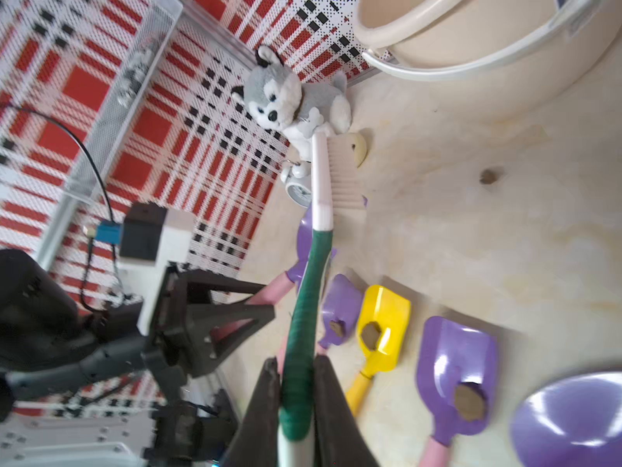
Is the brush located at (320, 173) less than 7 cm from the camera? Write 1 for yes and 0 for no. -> 0
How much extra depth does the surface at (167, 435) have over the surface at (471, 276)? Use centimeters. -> around 11.2 cm
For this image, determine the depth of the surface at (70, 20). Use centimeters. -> around 50.7 cm
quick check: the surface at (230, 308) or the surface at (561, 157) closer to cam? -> the surface at (230, 308)
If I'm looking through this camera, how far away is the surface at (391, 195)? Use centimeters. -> around 41.2 cm
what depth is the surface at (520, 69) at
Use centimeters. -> around 25.8 cm
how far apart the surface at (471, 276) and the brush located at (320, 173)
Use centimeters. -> around 22.6 cm
